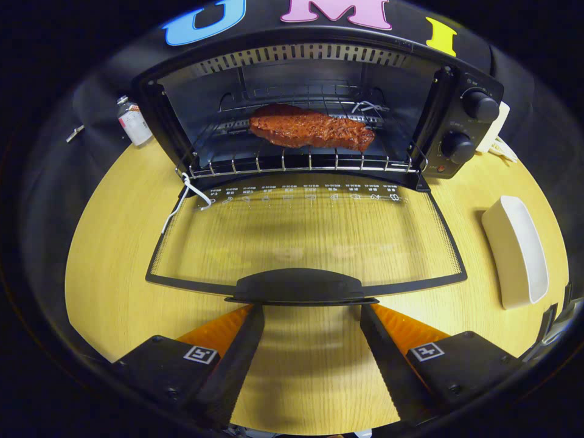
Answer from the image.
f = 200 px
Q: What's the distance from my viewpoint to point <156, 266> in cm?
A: Approx. 19.0 cm.
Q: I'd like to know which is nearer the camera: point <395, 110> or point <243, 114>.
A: Point <395, 110>.
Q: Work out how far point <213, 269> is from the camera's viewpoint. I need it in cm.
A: Approx. 18.0 cm.
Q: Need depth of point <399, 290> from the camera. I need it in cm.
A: Approx. 14.3 cm.
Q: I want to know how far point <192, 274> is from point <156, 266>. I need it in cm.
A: Approx. 6.0 cm.
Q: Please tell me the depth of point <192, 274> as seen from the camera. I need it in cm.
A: Approx. 18.0 cm.
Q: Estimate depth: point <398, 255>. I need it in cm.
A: Approx. 16.2 cm.
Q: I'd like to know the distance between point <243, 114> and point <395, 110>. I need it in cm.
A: Approx. 21.1 cm.
